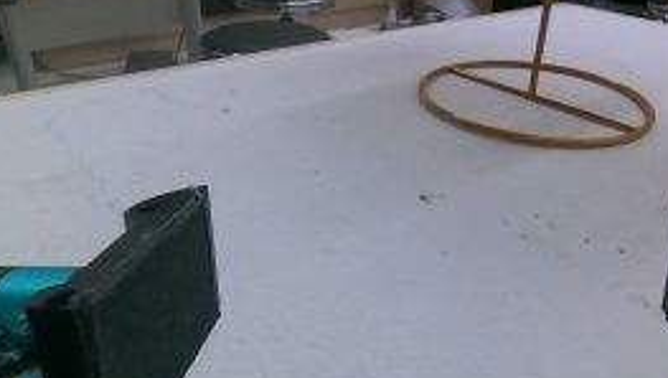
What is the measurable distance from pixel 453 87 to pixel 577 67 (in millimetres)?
127

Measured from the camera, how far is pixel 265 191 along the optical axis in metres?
0.265

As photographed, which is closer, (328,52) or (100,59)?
(328,52)

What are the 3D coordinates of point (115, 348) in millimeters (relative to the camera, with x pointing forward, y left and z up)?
(69, 26, -19)

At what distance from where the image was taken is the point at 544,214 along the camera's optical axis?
0.245m

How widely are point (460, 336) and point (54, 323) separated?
142 mm

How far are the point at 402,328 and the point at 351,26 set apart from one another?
303.6cm

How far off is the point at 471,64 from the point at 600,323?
290 mm

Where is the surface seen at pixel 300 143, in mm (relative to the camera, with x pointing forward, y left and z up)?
(312, 18, 26)

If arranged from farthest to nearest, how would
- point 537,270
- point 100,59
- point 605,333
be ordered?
point 100,59, point 537,270, point 605,333

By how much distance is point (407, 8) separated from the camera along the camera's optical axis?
3.205m

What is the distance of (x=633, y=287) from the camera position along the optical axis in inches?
7.87

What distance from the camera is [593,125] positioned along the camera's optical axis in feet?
1.096

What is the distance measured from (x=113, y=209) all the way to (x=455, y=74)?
270 millimetres

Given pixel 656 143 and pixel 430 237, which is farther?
pixel 656 143

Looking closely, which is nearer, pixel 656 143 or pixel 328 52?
pixel 656 143

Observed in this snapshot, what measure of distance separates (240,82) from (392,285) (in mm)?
240

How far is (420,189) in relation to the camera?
266 mm

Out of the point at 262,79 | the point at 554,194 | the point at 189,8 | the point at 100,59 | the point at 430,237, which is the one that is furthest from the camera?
the point at 100,59

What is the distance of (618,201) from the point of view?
25.5 centimetres

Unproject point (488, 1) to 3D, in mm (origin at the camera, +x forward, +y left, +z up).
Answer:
(2969, -856, 1036)

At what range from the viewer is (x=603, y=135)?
32.1cm

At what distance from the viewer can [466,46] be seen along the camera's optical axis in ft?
1.609
